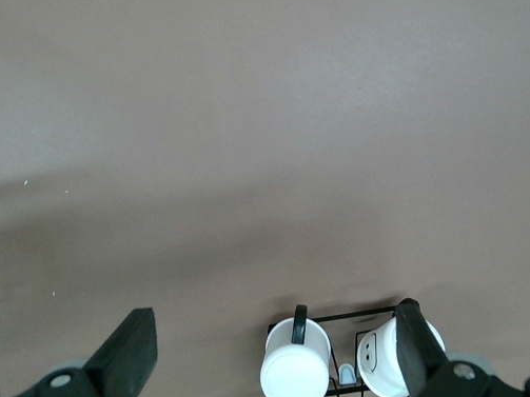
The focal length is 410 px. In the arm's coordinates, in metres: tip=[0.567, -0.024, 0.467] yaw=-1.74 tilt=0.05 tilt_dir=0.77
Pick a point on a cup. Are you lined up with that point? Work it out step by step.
Cup: at (295, 365)
Going straight down, the gripper lands at: (305, 176)
Gap right in the picture: about -0.012 m
Gap up in the picture: about -0.224 m
Picture right, in the arm's axes = (cos(yaw), sin(yaw)) = (cos(-1.74), sin(-1.74)) = (-0.168, -0.986)
Picture up, in the arm's axes = (-sin(yaw), cos(yaw)) = (0.986, -0.168)
Move = gap right * picture right + gap up * picture up = -0.012 * (-0.168, -0.986) + (-0.224) * (0.986, -0.168) = (-0.219, 0.049) m
New position = tip + move = (0.567, -0.024) + (-0.219, 0.049) = (0.348, 0.025) m
Distance to move = sqrt((-0.219)^2 + 0.049^2) = 0.224 m
Lined up (within 0.02 m)? 0.224 >= 0.02, so no
